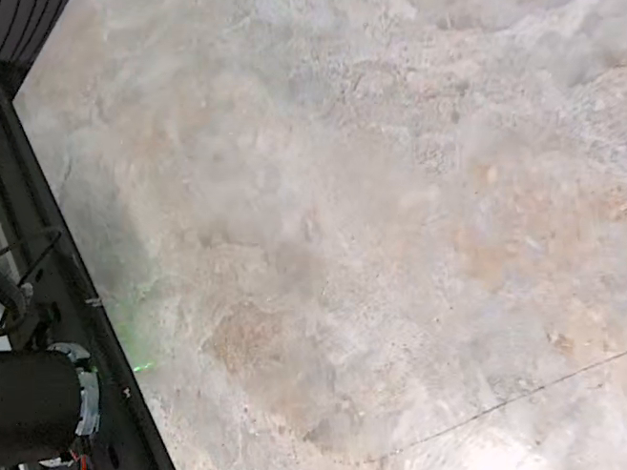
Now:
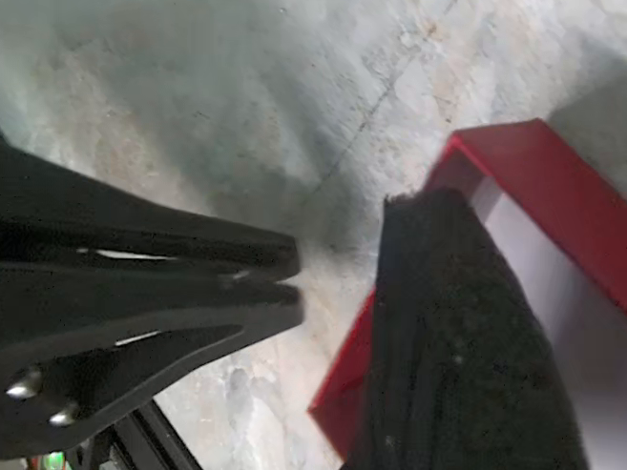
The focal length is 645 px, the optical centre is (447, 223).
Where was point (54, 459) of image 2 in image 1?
out of view
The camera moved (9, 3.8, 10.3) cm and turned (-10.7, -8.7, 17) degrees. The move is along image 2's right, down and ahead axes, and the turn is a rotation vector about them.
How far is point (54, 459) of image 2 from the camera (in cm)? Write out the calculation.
In image 1: out of view, so can't triangulate
Depth by eye ~ 31.9 cm
